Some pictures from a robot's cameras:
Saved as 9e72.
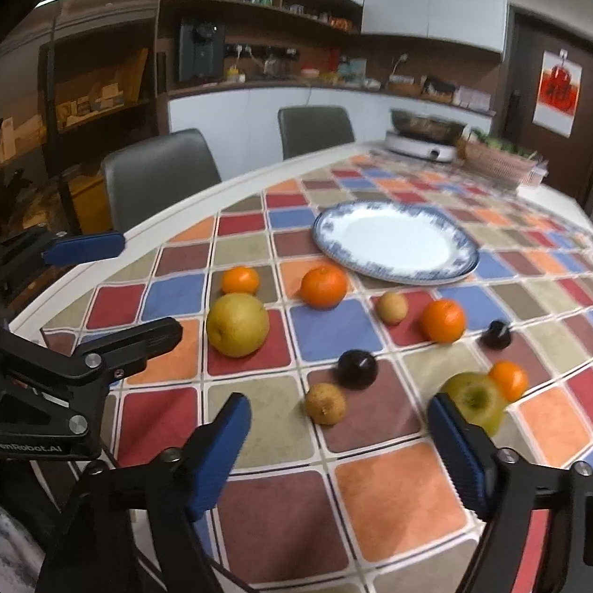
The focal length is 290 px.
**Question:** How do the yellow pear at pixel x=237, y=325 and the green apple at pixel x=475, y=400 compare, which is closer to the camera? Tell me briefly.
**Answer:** That's the green apple.

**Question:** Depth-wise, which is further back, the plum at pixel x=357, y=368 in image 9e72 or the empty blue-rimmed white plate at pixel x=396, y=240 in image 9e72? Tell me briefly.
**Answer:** It would be the empty blue-rimmed white plate.

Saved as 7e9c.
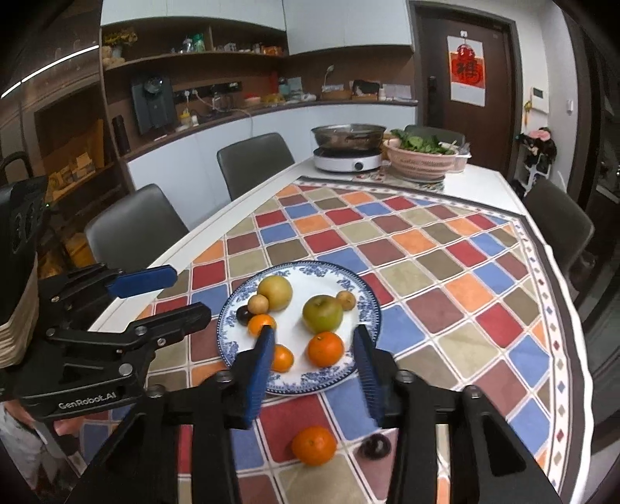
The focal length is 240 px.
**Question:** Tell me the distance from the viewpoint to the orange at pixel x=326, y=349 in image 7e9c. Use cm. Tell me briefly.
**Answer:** Approximately 24.0cm.

